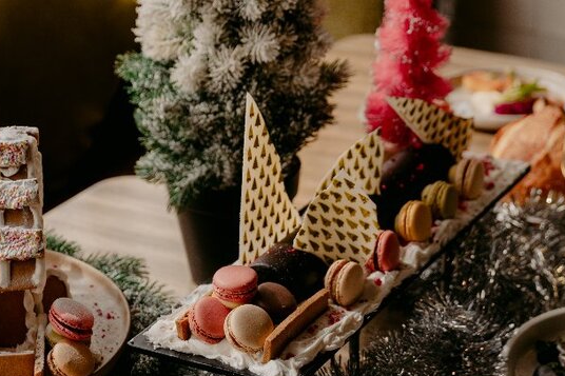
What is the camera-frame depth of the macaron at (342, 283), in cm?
150.4
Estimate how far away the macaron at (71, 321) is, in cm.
144.8
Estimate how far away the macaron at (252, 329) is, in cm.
138.4
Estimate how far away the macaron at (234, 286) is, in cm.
143.0
